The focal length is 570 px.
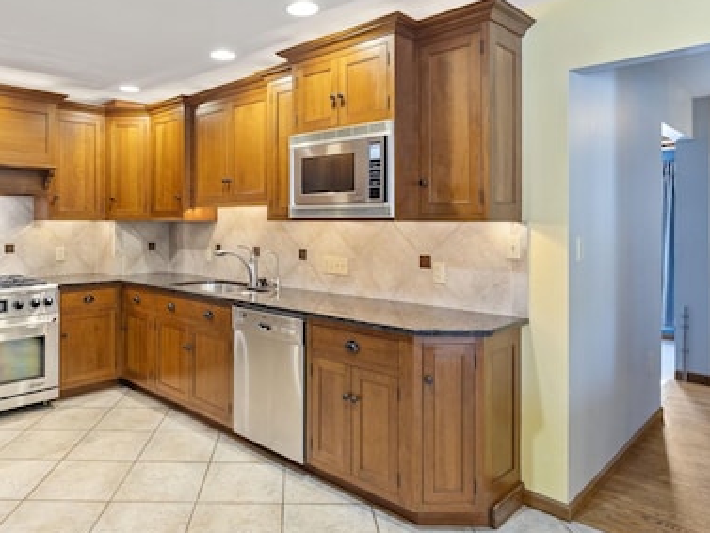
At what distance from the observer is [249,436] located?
3.46m

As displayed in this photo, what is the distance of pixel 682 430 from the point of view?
4.30 meters

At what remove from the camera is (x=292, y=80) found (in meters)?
3.33

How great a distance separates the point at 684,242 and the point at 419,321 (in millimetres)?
3973

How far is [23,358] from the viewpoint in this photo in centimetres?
390

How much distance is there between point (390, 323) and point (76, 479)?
1907 millimetres

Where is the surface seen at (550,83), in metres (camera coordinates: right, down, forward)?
(0.93, -0.90, 2.83)

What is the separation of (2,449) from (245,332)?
166 centimetres

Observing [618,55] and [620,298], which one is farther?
[620,298]

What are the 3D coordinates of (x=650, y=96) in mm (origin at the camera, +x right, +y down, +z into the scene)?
(1927, -1138, 3954)

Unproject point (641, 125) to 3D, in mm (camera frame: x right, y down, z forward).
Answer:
(1794, -916, 3812)

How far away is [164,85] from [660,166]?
3.69 metres

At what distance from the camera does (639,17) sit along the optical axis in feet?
8.41

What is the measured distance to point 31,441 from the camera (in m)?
3.44

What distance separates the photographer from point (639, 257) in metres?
3.85

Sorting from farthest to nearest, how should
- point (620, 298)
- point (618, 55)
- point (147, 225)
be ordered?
point (147, 225)
point (620, 298)
point (618, 55)

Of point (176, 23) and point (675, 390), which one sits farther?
point (675, 390)

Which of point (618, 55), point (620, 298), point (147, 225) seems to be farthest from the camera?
point (147, 225)

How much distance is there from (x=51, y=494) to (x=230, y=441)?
3.63 feet

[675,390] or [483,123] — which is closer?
[483,123]

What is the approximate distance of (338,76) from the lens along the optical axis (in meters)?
3.06

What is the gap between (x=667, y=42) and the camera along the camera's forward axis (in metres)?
2.50

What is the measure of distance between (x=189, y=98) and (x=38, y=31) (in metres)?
1.53
